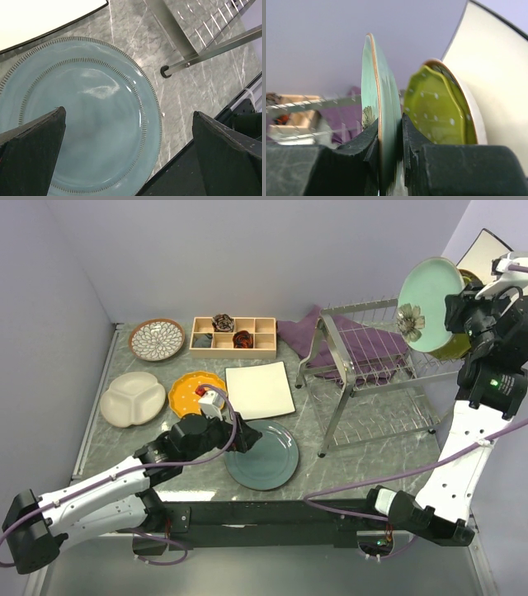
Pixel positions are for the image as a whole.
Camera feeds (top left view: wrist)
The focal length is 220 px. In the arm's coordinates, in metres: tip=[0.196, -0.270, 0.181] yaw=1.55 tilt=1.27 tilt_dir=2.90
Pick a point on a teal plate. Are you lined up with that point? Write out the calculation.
Teal plate: pixel (88, 115)
Going straight down, the gripper lands at: (56, 135)
Error right in the picture ≈ 0.031 m
Error up in the picture ≈ 0.026 m
Picture right, in the arm's axes = (cos(yaw), sin(yaw)) = (cos(1.55), sin(1.55)) = (0.021, 1.000)
Picture up, in the arm's axes = (-sin(yaw), cos(yaw)) = (-1.000, 0.021)
Move = error right × picture right + error up × picture up = 0.031 × (0.021, 1.000) + 0.026 × (-1.000, 0.021) = (-0.025, 0.032) m
New position = tip + move = (0.196, -0.270) + (-0.025, 0.032) = (0.171, -0.238) m
Length of the move = √((-0.025)² + 0.032²) = 0.041 m
Lined up (within 0.02 m)? 0.041 ≥ 0.02, so no
